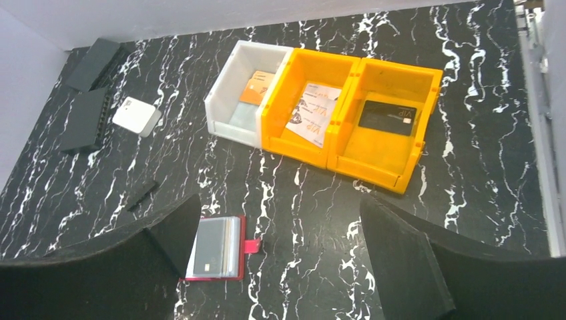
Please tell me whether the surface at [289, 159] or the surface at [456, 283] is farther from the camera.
The surface at [289, 159]
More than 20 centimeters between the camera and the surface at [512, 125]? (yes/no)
Yes
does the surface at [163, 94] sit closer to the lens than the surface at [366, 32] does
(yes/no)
No
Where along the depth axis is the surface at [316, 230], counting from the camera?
45.8 centimeters
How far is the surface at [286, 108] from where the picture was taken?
52.1 centimeters
